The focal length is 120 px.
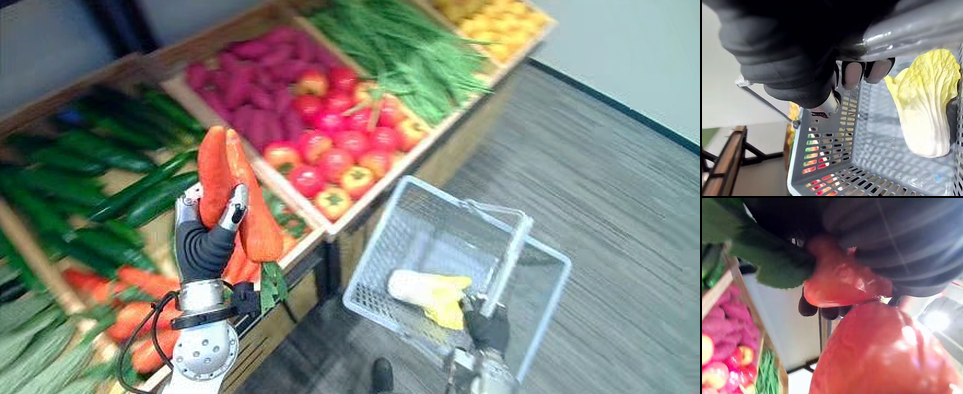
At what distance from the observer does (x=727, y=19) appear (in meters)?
0.038

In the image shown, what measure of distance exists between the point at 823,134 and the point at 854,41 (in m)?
0.251

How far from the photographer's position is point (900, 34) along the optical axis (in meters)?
0.054

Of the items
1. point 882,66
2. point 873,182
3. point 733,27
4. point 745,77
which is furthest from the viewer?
point 873,182

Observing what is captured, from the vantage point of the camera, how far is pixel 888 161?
0.874ft

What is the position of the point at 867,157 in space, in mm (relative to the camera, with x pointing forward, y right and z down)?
(307, 95, 139)

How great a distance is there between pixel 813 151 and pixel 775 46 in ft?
0.842

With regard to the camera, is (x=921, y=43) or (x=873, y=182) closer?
(x=921, y=43)

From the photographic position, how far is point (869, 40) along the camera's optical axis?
0.062 metres

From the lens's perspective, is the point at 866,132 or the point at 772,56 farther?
the point at 866,132

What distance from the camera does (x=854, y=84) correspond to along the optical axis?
9.8 cm

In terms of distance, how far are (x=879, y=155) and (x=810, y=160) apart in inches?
6.27

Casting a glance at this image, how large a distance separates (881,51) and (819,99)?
0.045 metres

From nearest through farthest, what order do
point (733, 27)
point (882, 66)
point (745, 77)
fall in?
point (733, 27), point (745, 77), point (882, 66)

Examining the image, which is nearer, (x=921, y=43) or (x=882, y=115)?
(x=921, y=43)

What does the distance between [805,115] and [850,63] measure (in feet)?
0.621

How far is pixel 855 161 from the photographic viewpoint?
329 millimetres

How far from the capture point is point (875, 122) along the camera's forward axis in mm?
309

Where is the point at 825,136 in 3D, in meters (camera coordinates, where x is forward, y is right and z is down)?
(0.292, -0.009, 0.081)

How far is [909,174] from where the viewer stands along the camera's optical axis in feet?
0.782

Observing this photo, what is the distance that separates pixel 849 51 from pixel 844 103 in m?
0.255

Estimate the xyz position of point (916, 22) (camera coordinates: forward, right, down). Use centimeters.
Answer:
(4.9, 3.5, -3.2)

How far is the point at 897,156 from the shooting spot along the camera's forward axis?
0.834ft
